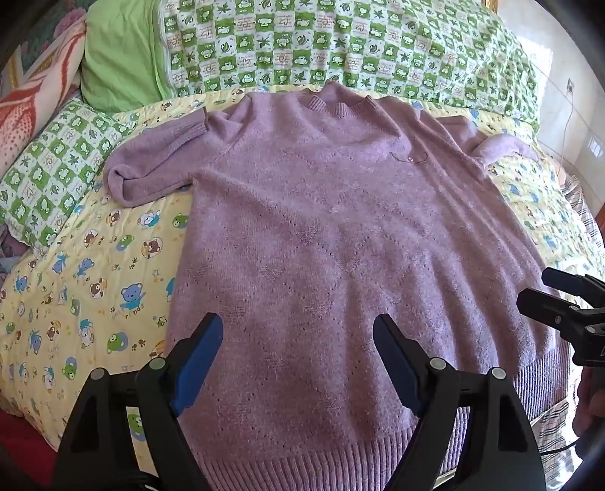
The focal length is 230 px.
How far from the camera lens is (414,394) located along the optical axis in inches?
2.43

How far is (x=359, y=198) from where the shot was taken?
0.284m

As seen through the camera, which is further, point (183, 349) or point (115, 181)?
point (115, 181)

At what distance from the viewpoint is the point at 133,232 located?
25.6cm

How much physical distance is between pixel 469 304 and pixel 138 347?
34.2 centimetres

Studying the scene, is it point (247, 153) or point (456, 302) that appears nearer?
point (456, 302)

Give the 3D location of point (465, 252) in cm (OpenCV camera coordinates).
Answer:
(21.2, 0.0, 24.0)

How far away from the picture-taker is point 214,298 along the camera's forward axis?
207 mm

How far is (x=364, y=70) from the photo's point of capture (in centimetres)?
40.1

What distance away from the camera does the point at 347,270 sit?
0.226 meters

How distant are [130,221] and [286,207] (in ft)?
0.730

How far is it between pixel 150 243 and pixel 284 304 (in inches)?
7.18

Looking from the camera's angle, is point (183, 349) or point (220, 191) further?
point (220, 191)

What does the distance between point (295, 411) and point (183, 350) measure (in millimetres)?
117

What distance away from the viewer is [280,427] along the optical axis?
140 millimetres

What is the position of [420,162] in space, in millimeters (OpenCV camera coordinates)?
(204, -149, 330)

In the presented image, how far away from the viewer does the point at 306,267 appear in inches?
8.97

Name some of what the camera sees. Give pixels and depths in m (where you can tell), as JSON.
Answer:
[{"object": "green pillow", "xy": [117, 52]}, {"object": "green-and-white checked blanket", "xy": [340, 41]}, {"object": "yellow cartoon-bear quilt", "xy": [76, 302]}, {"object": "white cable", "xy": [565, 125]}, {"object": "checked pillow", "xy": [49, 177]}, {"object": "lilac knitted sweater", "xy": [321, 226], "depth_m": 0.257}]
